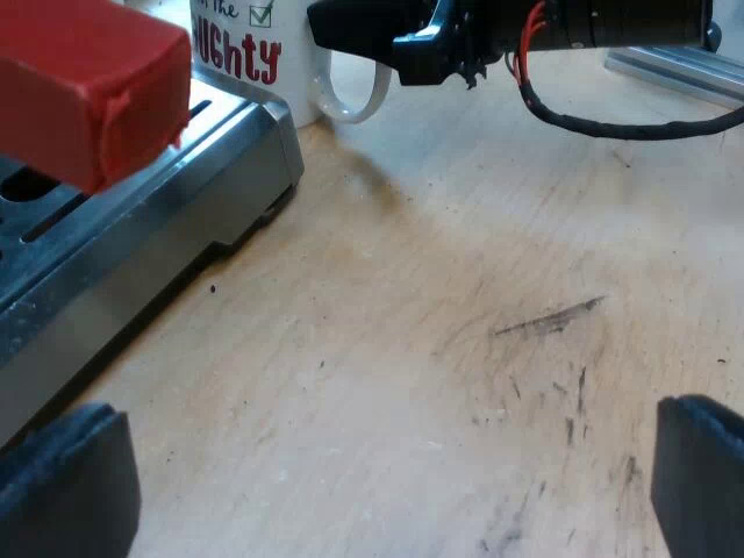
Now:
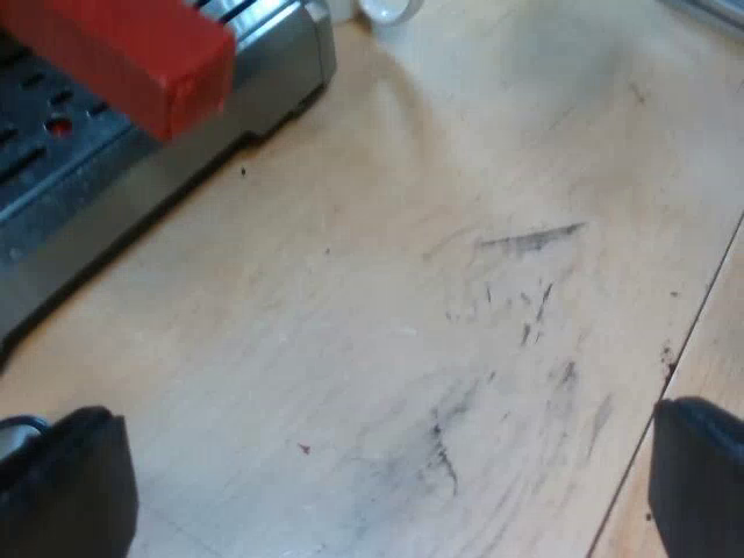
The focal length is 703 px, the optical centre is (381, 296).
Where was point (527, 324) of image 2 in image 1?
[568, 419]
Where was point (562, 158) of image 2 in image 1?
[561, 232]
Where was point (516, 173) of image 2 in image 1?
[516, 254]
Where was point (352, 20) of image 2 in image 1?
[314, 123]
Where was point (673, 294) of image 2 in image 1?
[721, 361]
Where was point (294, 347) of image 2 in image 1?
[297, 486]
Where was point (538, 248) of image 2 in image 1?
[559, 329]
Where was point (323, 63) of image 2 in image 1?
[289, 164]
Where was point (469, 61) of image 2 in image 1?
[441, 149]
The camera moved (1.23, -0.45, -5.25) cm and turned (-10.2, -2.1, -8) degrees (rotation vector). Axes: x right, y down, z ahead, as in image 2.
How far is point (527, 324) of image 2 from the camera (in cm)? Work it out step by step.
In image 1: (568, 419)
Lens distortion: small
With the camera's turn undone = (568, 419) rotated by (10.2, 2.1, 8) degrees = (582, 320)
Parallax in x = 582 − 527 = 55 px
Pixels from centre = 582 − 381 = 201 px
Depth = (focal length × move right − pixels from centre × move ahead) ÷ parallax = (703 × 1.23 − 201 × (-5.25)) ÷ 55 = (864.69 − (-1055.25)) ÷ 55 = 1919.94 ÷ 55 = 34.9 cm
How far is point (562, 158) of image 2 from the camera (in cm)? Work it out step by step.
In image 1: (561, 232)
Lens distortion: small
With the camera's turn undone = (561, 232) rotated by (10.2, 2.1, 8) degrees = (611, 130)
Parallax in x = 611 − 562 = 49 px
Pixels from centre = 611 − 381 = 230 px
Depth = (focal length × move right − pixels from centre × move ahead) ÷ parallax = (703 × 1.23 − 230 × (-5.25)) ÷ 49 = (864.69 − (-1207.5)) ÷ 49 = 2072.19 ÷ 49 = 42.3 cm
